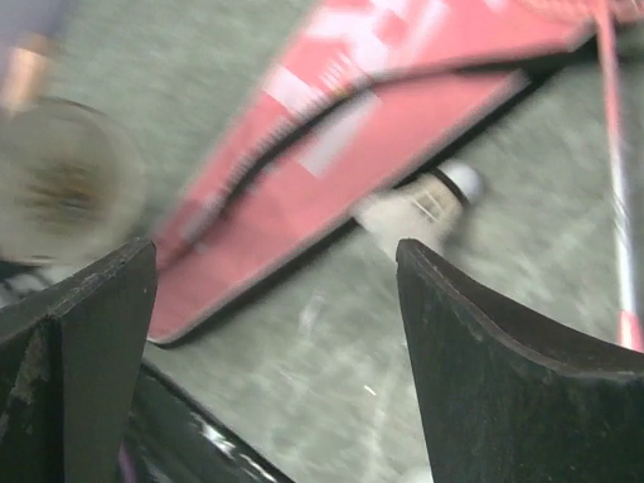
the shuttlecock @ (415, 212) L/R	Right
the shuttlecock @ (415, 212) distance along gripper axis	140 mm
